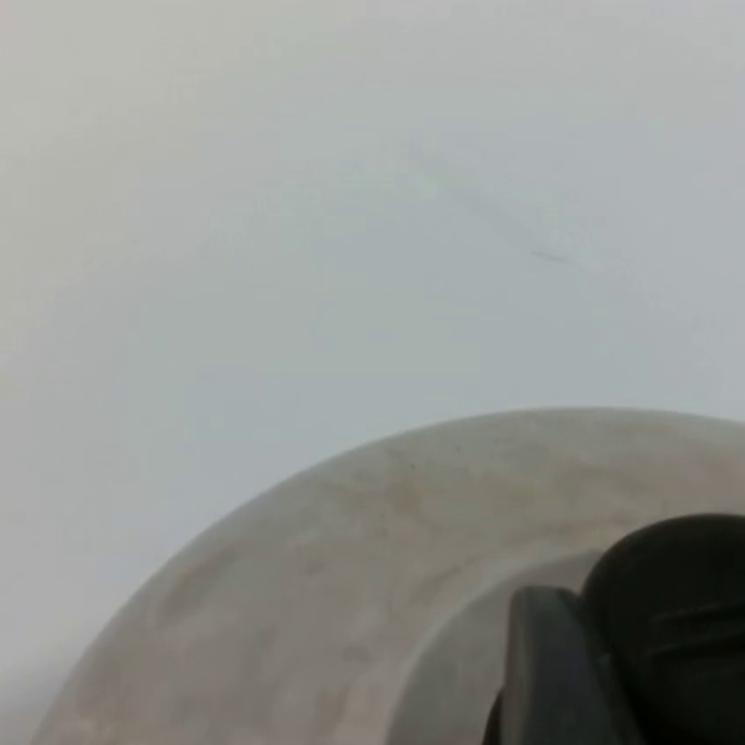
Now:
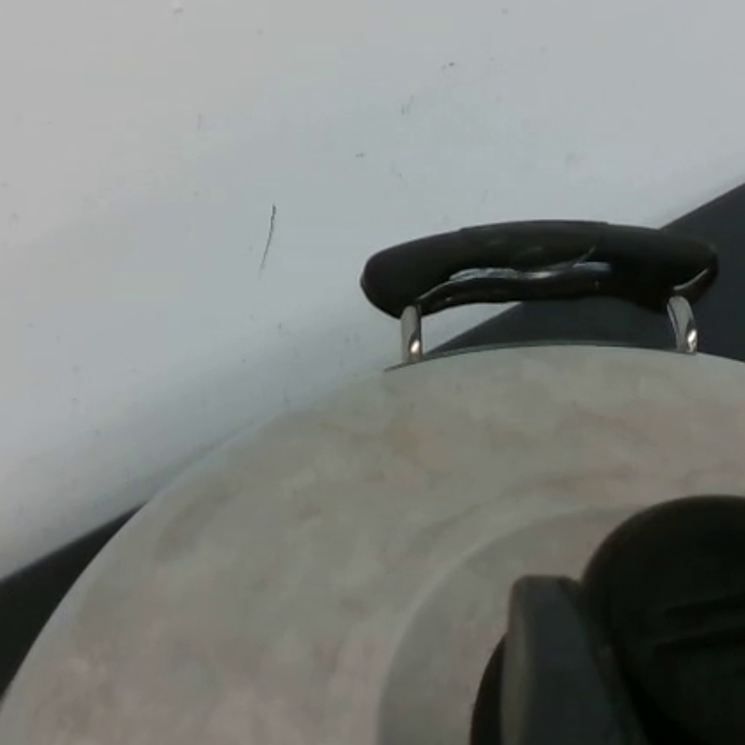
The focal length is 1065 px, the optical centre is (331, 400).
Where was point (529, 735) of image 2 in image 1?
on the gripper
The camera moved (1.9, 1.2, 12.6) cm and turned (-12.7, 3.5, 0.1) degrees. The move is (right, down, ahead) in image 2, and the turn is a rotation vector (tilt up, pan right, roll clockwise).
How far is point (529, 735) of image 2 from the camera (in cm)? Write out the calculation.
Match in image 1: it moves with the camera, so can't triangulate
Depth ≈ 8.1 cm
